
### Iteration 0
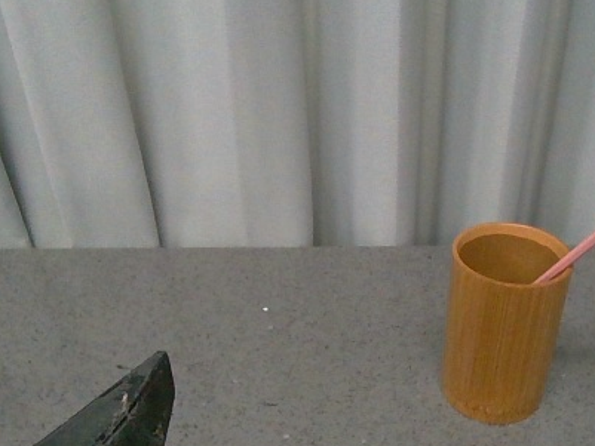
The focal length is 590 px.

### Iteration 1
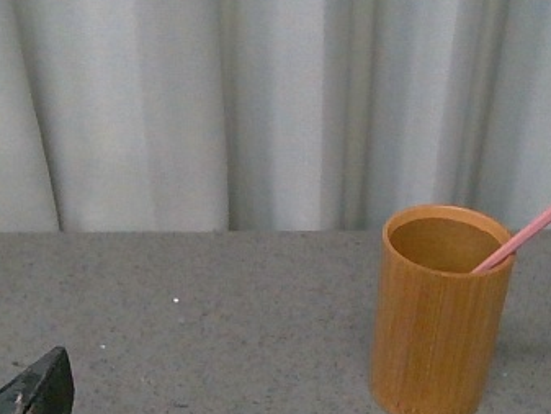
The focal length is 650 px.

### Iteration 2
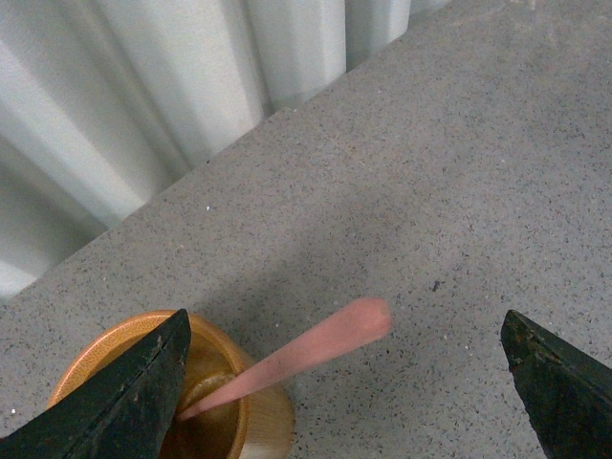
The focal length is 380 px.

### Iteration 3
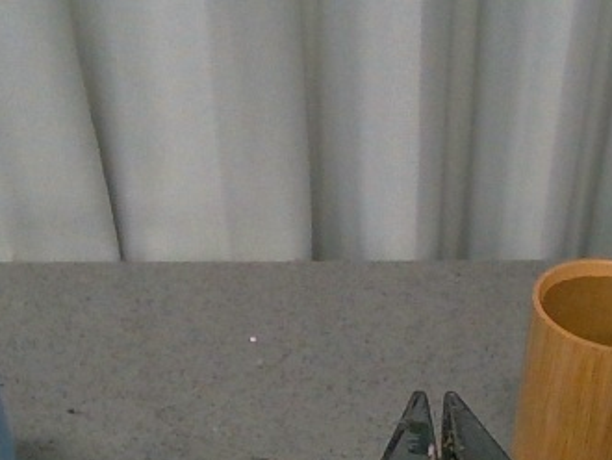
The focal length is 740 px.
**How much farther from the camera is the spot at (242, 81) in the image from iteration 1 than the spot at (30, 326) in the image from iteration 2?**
308 millimeters

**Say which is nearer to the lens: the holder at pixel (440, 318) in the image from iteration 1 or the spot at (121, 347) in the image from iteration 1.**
the holder at pixel (440, 318) in the image from iteration 1

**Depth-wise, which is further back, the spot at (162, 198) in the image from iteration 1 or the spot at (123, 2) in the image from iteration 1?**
the spot at (162, 198) in the image from iteration 1

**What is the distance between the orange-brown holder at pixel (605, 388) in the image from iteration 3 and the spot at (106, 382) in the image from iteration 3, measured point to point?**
335 millimeters

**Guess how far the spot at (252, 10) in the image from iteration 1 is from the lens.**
576 millimeters

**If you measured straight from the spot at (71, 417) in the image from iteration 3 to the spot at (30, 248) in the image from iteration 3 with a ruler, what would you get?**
216 millimeters

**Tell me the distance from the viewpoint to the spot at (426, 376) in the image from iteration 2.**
258 millimeters

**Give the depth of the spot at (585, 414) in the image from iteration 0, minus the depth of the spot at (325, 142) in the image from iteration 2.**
56 millimeters

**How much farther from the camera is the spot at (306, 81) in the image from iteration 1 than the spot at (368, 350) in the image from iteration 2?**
311 millimeters

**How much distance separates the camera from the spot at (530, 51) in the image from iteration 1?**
603 millimeters

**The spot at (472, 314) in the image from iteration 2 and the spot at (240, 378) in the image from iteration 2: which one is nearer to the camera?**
the spot at (240, 378) in the image from iteration 2

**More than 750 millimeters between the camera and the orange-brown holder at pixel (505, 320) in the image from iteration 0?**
no

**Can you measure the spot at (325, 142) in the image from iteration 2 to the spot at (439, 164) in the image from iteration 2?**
108 millimeters

